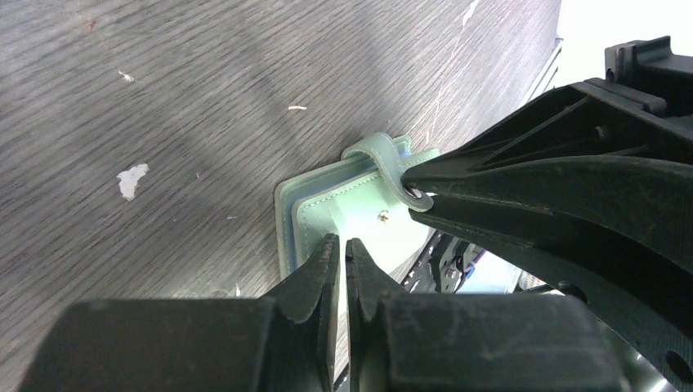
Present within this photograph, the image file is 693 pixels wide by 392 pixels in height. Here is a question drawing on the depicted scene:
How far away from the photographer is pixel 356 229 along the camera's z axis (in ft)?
0.539

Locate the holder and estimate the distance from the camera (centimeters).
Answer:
[339,213], 15.4 centimeters

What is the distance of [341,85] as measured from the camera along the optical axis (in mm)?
153

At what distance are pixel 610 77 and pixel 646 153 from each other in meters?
0.055

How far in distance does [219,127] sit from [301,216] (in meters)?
0.047

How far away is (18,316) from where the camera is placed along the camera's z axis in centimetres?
8.5

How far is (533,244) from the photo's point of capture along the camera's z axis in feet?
0.406

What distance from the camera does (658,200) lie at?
7.7 centimetres

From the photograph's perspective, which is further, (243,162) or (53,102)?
(243,162)

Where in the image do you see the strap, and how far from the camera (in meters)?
(385, 162), 0.160 meters

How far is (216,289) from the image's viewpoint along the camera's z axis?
131 millimetres

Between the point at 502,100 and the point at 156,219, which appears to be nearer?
the point at 156,219

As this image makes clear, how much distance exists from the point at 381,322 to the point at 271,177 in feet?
0.354

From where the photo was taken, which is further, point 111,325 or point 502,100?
point 502,100

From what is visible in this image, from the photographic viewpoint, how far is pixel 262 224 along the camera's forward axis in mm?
140

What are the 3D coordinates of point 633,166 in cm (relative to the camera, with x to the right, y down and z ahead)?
(6.6, -0.7, 8.0)

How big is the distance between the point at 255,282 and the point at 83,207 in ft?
0.236

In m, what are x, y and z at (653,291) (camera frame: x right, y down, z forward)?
(0.082, 0.025, 0.094)

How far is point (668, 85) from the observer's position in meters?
0.117
